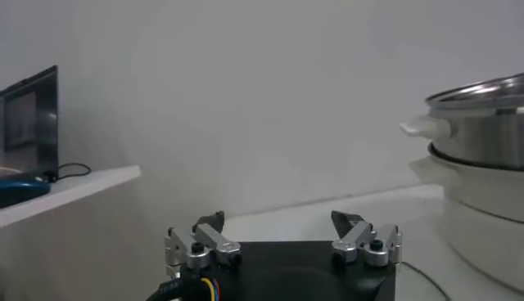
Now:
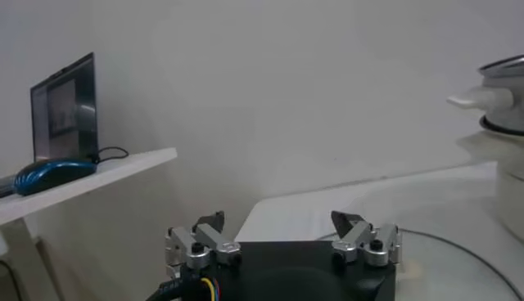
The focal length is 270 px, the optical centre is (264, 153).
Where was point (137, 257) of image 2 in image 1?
[98, 278]
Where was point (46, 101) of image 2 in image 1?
[3, 113]
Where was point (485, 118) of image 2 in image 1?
[432, 145]
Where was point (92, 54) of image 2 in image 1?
[55, 67]
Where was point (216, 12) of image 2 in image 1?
[188, 31]
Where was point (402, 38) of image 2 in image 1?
[364, 65]
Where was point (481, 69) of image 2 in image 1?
[427, 100]
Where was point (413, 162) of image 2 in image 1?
[376, 181]
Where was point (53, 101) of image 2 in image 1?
[10, 112]
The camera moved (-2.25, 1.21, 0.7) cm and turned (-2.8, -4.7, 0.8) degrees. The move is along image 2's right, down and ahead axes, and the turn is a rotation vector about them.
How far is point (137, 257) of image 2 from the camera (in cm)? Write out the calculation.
In image 1: (98, 278)
Lens distortion: small
Without the rotation = (98, 278) rotated by (2.8, 4.7, -0.8) degrees = (132, 259)
Disparity in x = 132 − 137 = -5 px, too small to triangulate
Depth by eye ≈ 90.5 cm
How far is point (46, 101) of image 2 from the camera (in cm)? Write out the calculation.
In image 1: (3, 113)
Lens distortion: small
Without the rotation = (3, 113) rotated by (2.8, 4.7, -0.8) degrees = (40, 106)
Disparity in x = 40 − 46 = -6 px, too small to triangulate
Depth by eye ≈ 76.8 cm
